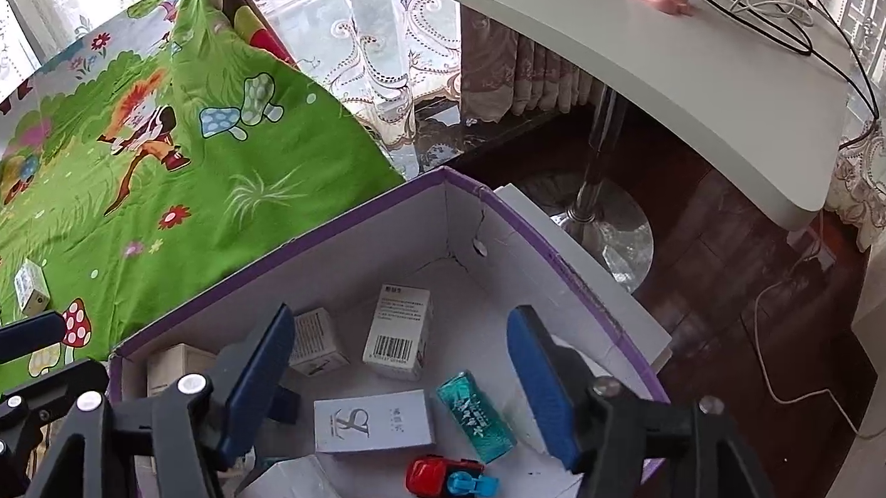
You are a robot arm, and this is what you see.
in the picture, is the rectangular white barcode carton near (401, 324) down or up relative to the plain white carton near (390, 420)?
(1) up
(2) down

(1)

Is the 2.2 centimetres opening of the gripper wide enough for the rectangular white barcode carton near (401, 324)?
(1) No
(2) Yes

(1)

